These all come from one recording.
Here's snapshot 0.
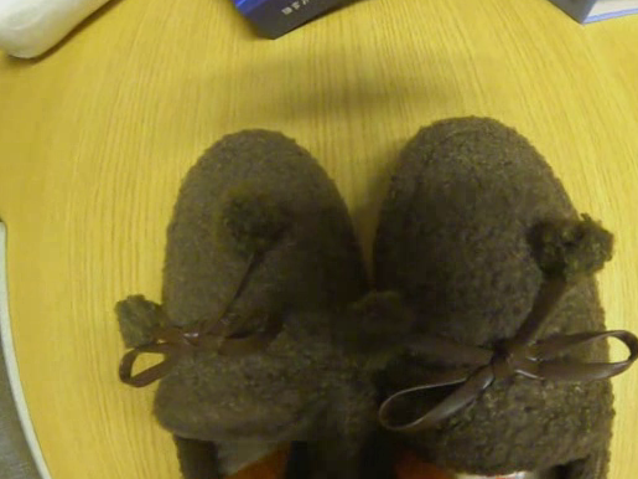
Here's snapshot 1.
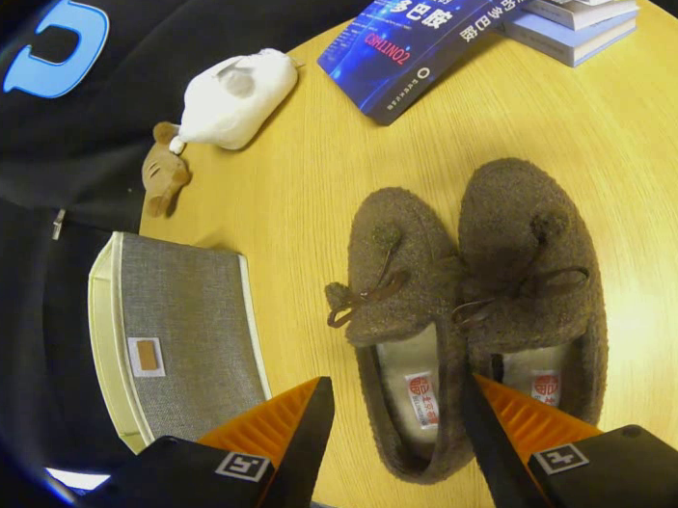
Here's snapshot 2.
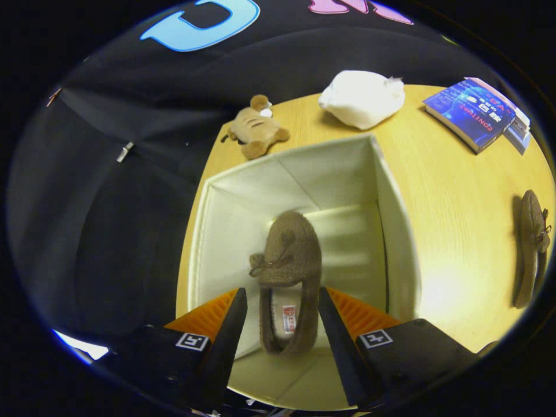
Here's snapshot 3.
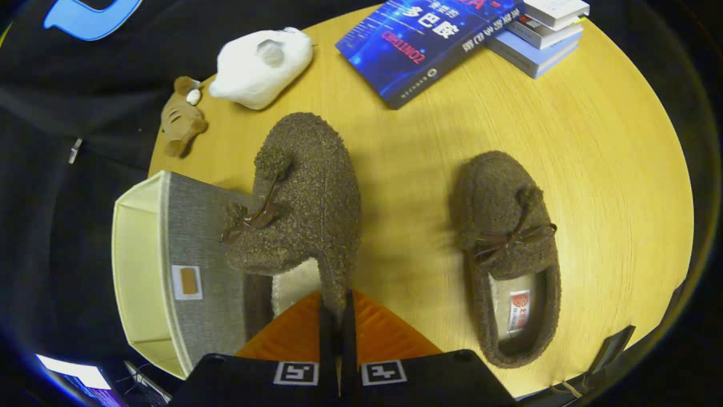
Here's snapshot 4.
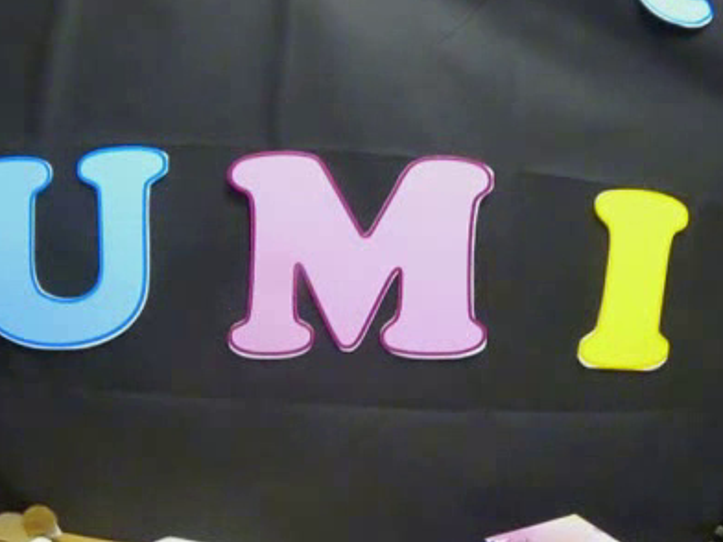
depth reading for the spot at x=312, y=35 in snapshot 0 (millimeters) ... 227
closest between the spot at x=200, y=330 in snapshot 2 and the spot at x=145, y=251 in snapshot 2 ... spot at x=200, y=330 in snapshot 2
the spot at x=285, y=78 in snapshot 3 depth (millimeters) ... 373
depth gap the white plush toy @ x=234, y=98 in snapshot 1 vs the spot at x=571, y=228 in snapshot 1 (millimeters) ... 226
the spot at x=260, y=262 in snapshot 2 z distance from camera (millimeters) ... 242
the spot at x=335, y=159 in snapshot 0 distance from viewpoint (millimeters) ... 207
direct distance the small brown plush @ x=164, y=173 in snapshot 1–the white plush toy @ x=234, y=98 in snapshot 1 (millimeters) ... 278
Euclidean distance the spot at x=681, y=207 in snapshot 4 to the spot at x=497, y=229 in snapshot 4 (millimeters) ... 304
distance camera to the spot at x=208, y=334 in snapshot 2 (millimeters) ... 75
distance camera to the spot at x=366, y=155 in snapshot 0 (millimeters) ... 203
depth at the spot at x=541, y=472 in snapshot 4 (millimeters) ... 859
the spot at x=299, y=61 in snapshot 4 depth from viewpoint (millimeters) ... 788
